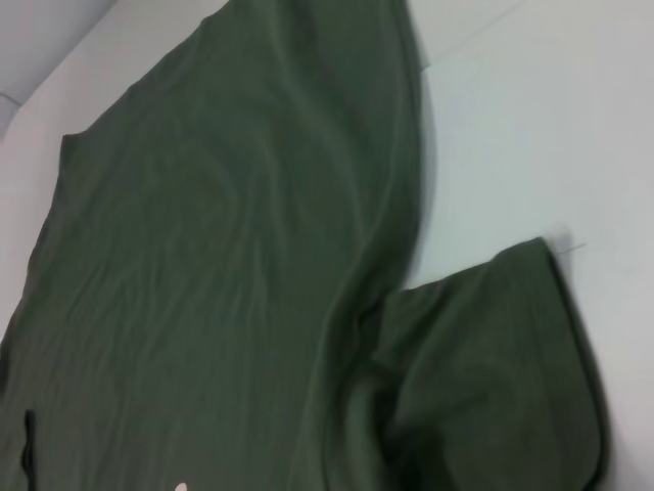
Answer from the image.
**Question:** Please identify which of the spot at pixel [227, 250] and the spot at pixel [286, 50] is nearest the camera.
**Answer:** spot at pixel [227, 250]

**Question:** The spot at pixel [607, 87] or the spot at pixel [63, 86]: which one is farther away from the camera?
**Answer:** spot at pixel [63, 86]

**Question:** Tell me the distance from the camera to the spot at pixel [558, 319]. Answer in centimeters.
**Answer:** 23.7

